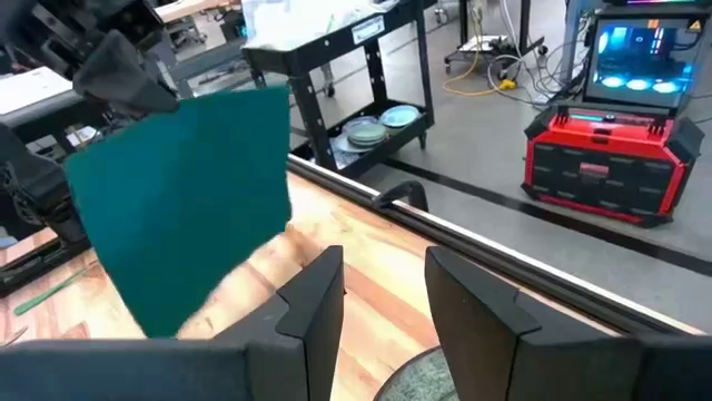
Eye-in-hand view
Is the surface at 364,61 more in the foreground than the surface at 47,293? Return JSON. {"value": false}
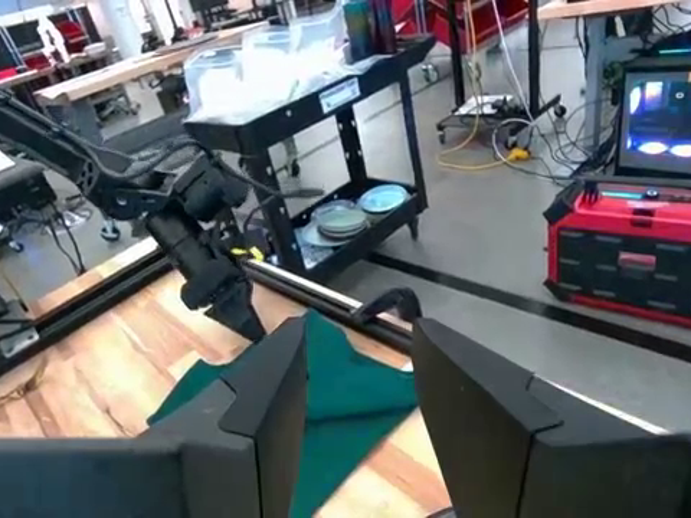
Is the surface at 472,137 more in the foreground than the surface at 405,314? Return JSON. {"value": false}
